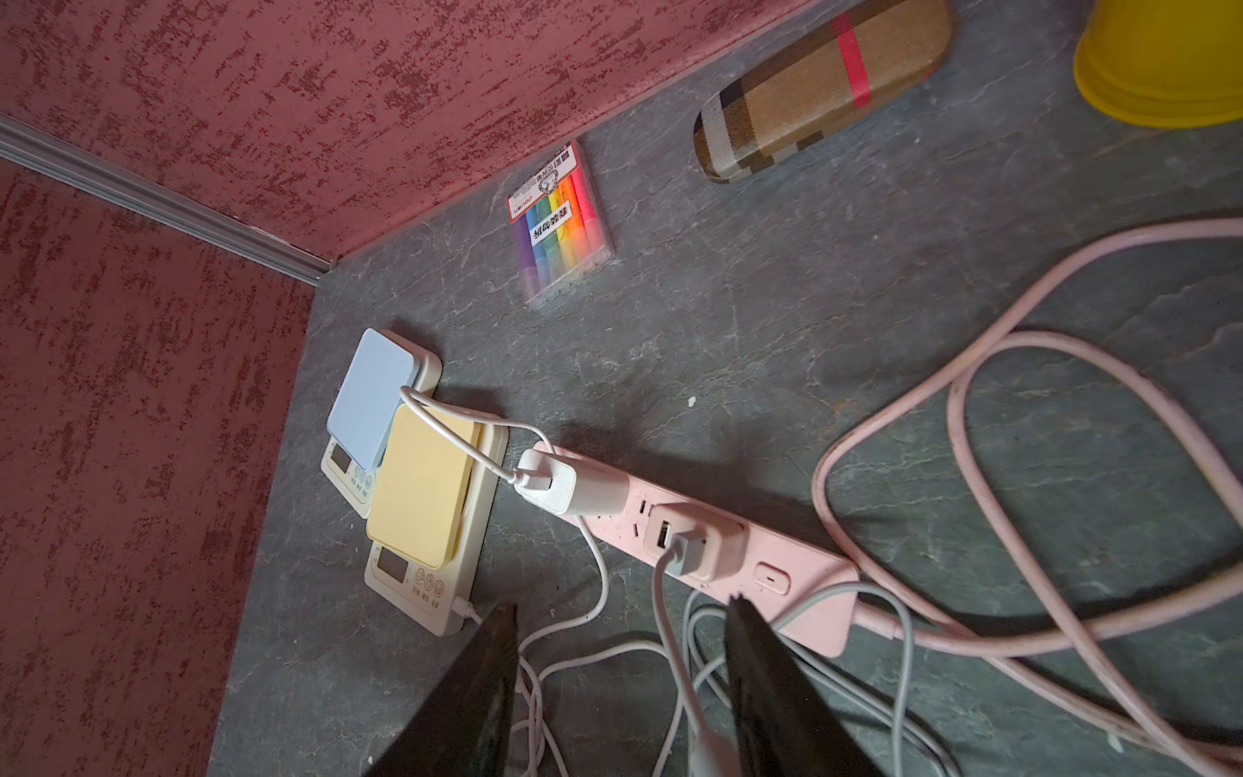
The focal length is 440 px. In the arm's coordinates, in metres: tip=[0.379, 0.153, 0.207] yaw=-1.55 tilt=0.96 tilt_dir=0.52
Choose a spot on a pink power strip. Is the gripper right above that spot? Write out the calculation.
Pink power strip: pixel (794, 571)
Going straight down, the gripper lands at: (796, 584)
Error right in the image ≈ 0.000 m
Error up in the image ≈ 0.006 m
Image right, in the arm's axes = (cos(yaw), sin(yaw)) = (cos(-1.55), sin(-1.55)) = (0.021, -1.000)
Image up, in the arm's axes = (-sin(yaw), cos(yaw)) = (1.000, 0.021)
Move = error right × image right + error up × image up = 0.000 × (0.021, -1.000) + 0.006 × (1.000, 0.021) = (0.006, 0.000) m
New position = tip + move = (0.379, 0.153) + (0.006, 0.000) = (0.385, 0.153) m
Distance to move = √(0.006² + 0.000²) = 0.006 m
Lined up (within 0.02 m)? 0.006 < 0.02, so yes
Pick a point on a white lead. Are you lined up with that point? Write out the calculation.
White lead: pixel (466, 610)
Going straight down, the gripper lands at: (796, 584)
Error right in the image ≈ -0.260 m
Error up in the image ≈ -0.030 m
Image right, in the arm's axes = (cos(yaw), sin(yaw)) = (cos(-1.55), sin(-1.55)) = (0.021, -1.000)
Image up, in the arm's axes = (-sin(yaw), cos(yaw)) = (1.000, 0.021)
Move = error right × image right + error up × image up = -0.260 × (0.021, -1.000) + (-0.030) × (1.000, 0.021) = (-0.035, 0.259) m
New position = tip + move = (0.379, 0.153) + (-0.035, 0.259) = (0.344, 0.412) m
Distance to move = √((-0.035)² + 0.259²) = 0.261 m
Lined up (within 0.02 m)? 0.261 ≥ 0.02, so no
